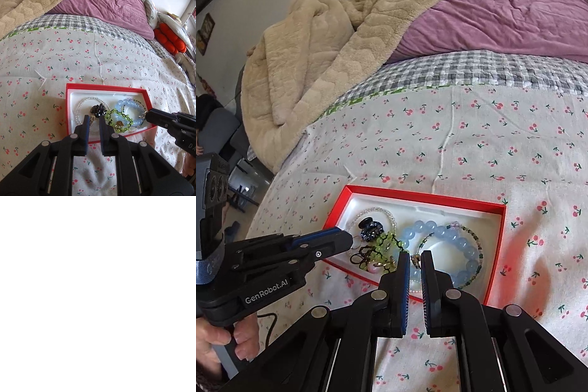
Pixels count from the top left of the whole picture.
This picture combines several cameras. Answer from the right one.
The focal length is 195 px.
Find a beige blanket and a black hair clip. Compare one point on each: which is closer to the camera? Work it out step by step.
Beige blanket: pixel (314, 64), depth ≈ 50.9 cm
Black hair clip: pixel (369, 229), depth ≈ 18.8 cm
Compare the depths: 18.8 < 50.9
Closer to the camera: black hair clip
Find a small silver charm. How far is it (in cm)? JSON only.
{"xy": [415, 262], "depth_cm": 17.0}
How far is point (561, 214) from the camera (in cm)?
16.8
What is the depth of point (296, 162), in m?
0.436
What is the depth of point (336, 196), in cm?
29.0
